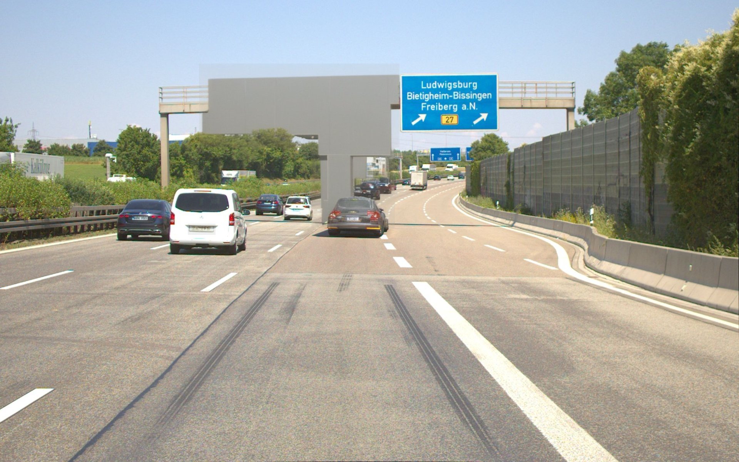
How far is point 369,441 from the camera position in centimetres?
861

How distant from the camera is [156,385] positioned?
1102cm

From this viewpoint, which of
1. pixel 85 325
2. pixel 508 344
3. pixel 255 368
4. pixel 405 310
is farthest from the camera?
pixel 405 310

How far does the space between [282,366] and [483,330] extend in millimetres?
4554

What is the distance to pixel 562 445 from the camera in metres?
8.57

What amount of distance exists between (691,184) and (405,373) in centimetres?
1709

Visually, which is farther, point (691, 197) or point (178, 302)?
point (691, 197)

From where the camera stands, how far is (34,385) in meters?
11.1

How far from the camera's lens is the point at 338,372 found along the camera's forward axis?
12082 millimetres

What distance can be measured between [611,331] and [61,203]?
104 feet

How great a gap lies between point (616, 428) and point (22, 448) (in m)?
4.06

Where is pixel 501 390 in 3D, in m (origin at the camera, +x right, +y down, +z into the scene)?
(1.13, 1.37, 11.08)

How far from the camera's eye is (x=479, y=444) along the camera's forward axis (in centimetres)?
856

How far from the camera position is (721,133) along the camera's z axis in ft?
84.8

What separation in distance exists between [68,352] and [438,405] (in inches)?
191

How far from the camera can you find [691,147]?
2730 centimetres

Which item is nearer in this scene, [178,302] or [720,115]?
[178,302]

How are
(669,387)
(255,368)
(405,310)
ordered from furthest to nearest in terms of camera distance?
(405,310) → (255,368) → (669,387)

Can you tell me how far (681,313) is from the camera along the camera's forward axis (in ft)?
63.5

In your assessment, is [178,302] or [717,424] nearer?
[717,424]

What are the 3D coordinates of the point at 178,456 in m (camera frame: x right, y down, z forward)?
(-1.15, 1.39, 8.02)

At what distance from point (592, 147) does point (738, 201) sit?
44.5 meters

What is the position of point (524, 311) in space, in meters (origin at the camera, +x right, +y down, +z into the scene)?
(2.31, 1.25, 19.41)
